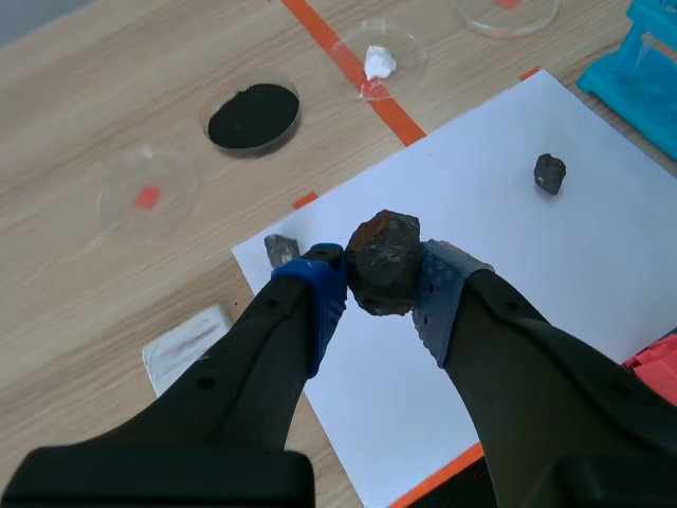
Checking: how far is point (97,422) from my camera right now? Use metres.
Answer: Roughly 0.278 metres from the viewpoint.
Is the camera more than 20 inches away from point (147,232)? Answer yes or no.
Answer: No.
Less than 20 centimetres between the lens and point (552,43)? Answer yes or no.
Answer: No.
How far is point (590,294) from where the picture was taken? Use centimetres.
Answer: The depth is 26.5 centimetres.
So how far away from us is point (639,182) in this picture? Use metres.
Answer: 0.291 metres.
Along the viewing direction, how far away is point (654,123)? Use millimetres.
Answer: Maybe 292 millimetres.
